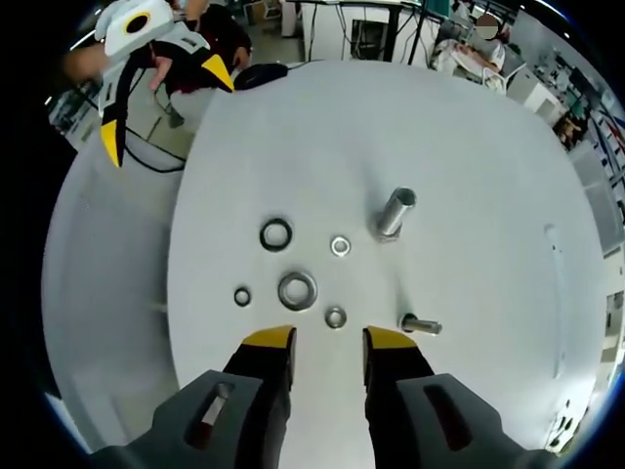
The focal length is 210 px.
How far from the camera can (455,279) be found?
0.18 m

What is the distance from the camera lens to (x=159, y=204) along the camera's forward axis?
0.21m

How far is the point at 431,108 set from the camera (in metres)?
0.28

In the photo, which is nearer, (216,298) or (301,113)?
(216,298)

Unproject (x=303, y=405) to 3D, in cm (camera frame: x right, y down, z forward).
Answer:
(-1.7, 15.6, 14.6)

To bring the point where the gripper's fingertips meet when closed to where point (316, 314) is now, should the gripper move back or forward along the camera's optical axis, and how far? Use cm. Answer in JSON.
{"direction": "forward", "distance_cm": 5.1}

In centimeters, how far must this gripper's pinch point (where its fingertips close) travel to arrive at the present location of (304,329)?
5.4

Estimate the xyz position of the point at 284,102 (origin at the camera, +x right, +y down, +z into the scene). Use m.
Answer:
(-0.058, -0.217, 0.277)

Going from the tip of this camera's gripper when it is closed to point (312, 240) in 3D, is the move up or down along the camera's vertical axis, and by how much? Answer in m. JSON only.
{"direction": "up", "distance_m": 0.059}

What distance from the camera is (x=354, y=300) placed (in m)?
0.18

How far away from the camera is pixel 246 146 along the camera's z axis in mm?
245

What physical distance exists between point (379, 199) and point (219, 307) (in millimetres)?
199

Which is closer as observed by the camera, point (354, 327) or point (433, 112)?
point (354, 327)

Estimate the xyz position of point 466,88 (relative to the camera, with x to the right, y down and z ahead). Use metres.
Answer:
(0.378, -0.389, 0.328)

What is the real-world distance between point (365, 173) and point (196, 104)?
90.2 cm

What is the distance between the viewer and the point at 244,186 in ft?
0.73

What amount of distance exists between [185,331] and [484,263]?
0.34 metres

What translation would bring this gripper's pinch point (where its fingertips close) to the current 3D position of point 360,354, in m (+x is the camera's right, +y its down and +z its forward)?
(0.032, 0.043, 0.038)

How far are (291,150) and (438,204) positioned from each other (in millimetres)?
189

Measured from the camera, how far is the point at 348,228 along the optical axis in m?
0.20

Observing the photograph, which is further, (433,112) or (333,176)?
(433,112)

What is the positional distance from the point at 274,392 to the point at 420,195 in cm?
22.9

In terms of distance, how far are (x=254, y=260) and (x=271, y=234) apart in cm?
3.2

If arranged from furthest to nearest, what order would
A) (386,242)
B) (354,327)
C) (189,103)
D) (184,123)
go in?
1. (184,123)
2. (189,103)
3. (386,242)
4. (354,327)

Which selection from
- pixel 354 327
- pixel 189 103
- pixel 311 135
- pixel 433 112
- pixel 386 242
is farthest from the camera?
pixel 189 103

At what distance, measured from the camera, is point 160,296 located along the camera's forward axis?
18.7 cm

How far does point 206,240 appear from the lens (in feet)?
0.66
